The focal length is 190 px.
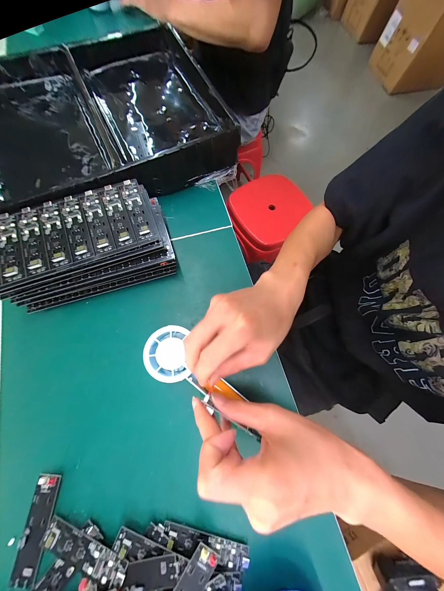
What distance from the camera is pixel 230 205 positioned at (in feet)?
2.231

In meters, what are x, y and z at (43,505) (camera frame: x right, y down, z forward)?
(-0.189, 0.222, 0.205)

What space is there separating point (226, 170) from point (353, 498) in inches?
16.72

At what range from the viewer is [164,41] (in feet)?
1.216

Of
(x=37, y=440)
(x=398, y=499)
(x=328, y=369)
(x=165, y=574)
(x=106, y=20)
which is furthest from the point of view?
(x=106, y=20)

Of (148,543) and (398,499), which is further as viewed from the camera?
(148,543)

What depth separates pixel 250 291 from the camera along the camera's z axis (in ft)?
0.665

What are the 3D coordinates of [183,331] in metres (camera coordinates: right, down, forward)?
(-0.042, 0.039, 0.213)

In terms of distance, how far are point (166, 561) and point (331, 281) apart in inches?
17.21

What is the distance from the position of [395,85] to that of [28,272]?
2.495 metres

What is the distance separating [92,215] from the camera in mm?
244

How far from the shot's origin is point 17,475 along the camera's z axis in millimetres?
215

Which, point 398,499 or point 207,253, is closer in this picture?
point 398,499

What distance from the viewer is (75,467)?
220 mm

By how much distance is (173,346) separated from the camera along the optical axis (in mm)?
208

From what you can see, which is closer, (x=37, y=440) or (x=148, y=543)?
(x=148, y=543)

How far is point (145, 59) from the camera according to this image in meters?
0.371

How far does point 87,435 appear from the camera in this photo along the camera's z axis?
0.232 metres

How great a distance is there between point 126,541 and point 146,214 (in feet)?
1.159

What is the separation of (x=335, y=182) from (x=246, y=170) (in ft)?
3.529

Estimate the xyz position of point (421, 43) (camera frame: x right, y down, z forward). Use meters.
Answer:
(1.322, -1.671, 1.290)

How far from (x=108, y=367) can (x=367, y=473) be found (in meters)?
0.288

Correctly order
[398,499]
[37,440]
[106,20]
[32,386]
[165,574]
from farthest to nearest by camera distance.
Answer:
[106,20] > [32,386] > [37,440] > [165,574] > [398,499]
